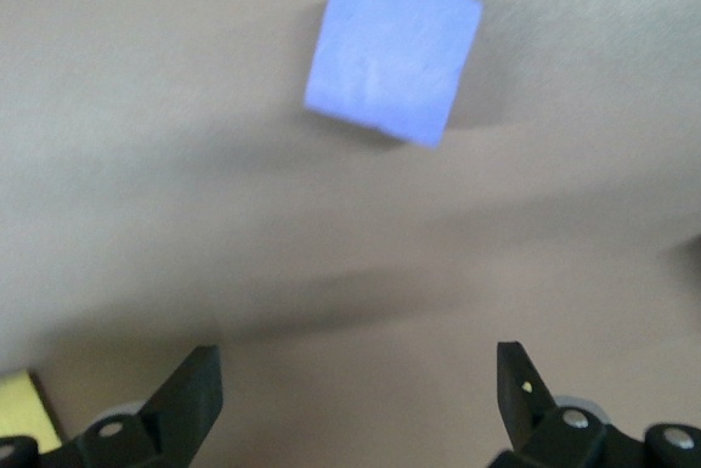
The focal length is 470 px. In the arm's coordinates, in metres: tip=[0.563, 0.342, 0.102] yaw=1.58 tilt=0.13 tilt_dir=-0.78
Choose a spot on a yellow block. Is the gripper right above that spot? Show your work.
Yellow block: pixel (22, 412)
Where the gripper would land: (387, 246)
Error right in the picture ~ -0.242 m
Error up in the picture ~ -0.121 m
Picture right, in the arm's axes = (cos(yaw), sin(yaw)) = (cos(1.58), sin(1.58)) = (-0.009, 1.000)
Picture up, in the arm's axes = (-sin(yaw), cos(yaw)) = (-1.000, -0.009)
Move = error right * picture right + error up * picture up = -0.242 * (-0.009, 1.000) + (-0.121) * (-1.000, -0.009) = (0.123, -0.241) m
New position = tip + move = (0.563, 0.342) + (0.123, -0.241) = (0.686, 0.101) m
Length of the move = sqrt(0.123**2 + (-0.241)**2) = 0.271 m
Lined up (within 0.02 m)? 0.271 >= 0.02, so no
